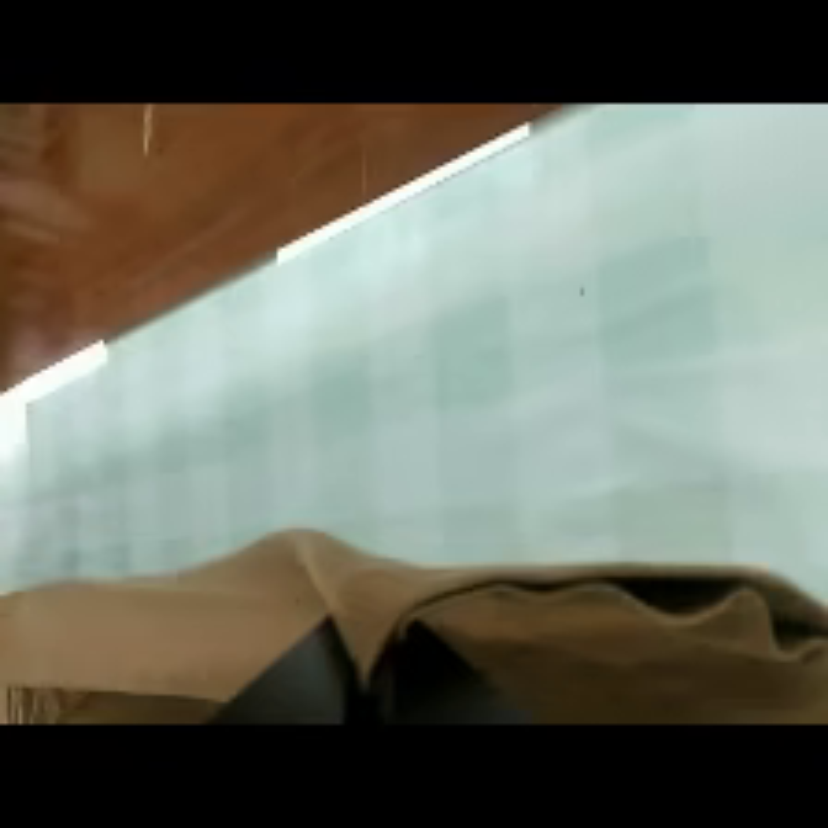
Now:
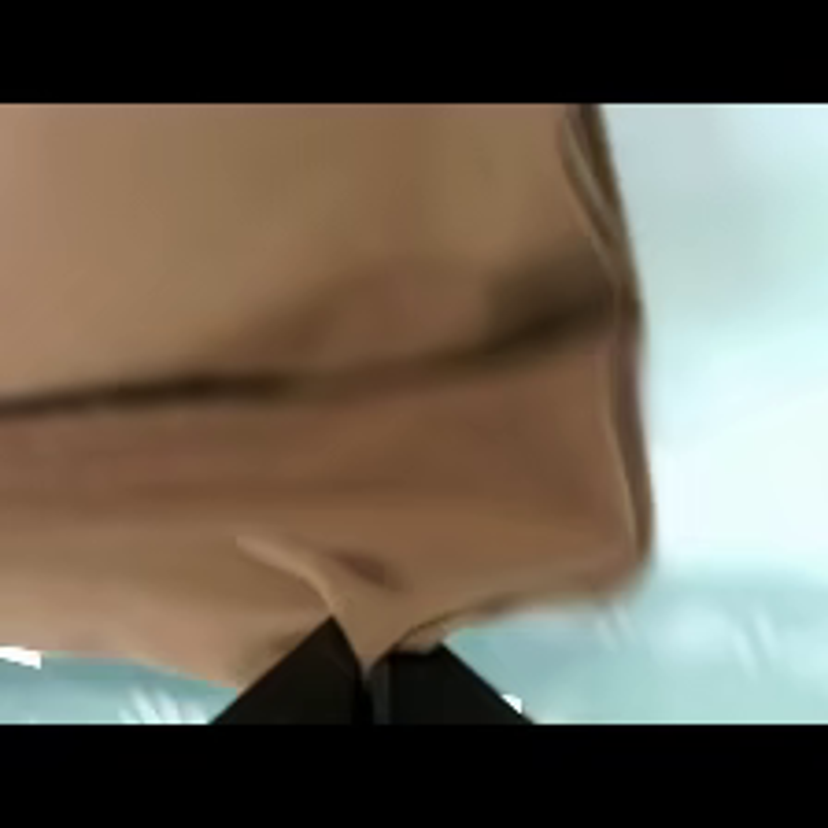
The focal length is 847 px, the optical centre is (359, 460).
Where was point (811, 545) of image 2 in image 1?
out of view
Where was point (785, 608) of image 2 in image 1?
out of view
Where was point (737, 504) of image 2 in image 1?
out of view
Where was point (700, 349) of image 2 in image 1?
out of view
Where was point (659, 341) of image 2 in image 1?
out of view
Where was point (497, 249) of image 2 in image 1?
out of view
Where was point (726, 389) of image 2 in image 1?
out of view
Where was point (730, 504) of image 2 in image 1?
out of view
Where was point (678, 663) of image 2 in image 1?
out of view
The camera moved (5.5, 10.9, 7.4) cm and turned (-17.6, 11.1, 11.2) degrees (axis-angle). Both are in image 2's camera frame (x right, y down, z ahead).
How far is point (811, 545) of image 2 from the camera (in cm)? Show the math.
Same point in image 1: out of view, so can't triangulate
Depth: about 19.4 cm
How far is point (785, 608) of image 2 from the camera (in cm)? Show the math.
Same point in image 1: out of view, so can't triangulate
Depth: about 20.3 cm
